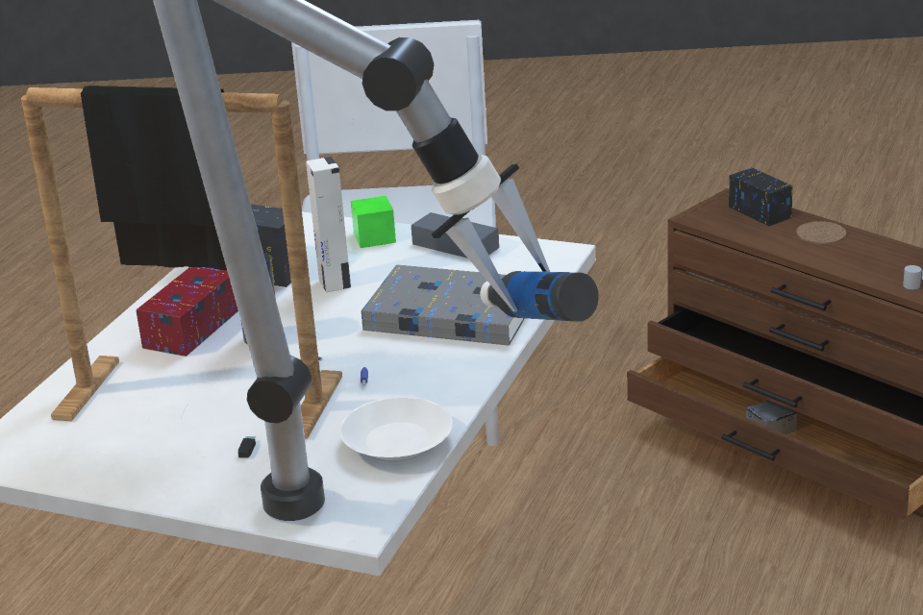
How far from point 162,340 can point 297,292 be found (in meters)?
0.33

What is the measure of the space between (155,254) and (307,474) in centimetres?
39.7

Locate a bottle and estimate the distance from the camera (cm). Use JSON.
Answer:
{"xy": [546, 295], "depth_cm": 173.3}

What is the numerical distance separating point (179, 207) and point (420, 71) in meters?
0.55

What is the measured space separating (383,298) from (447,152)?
29.33 inches

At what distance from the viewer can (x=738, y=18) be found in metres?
5.87

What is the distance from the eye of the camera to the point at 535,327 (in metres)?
2.39

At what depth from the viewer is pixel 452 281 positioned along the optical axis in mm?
2463

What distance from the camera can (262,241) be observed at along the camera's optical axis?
2.52 metres

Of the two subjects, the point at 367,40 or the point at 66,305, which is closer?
the point at 367,40

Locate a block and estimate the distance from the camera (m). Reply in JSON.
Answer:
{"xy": [373, 221], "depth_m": 2.639}

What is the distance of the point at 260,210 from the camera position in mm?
2560

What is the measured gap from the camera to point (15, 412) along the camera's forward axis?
2.26 m

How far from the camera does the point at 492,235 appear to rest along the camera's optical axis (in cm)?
260.1

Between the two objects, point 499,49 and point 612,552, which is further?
point 499,49

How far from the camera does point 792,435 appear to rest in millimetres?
3455

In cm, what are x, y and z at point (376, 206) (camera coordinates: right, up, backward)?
(-13.6, 16.2, -265.4)

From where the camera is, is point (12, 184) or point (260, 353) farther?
point (12, 184)

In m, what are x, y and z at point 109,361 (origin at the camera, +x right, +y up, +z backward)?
(-0.499, -0.077, -2.348)
